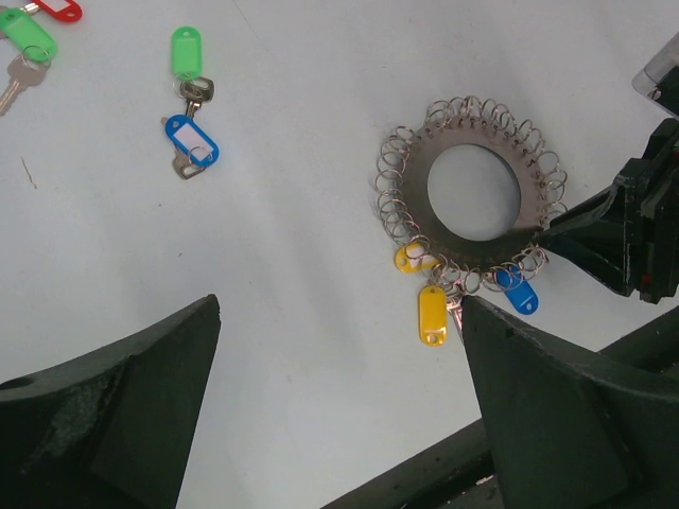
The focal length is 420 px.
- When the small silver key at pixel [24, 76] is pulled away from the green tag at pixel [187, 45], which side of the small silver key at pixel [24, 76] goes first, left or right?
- left
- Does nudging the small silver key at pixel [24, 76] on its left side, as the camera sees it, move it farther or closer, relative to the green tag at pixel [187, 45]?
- closer
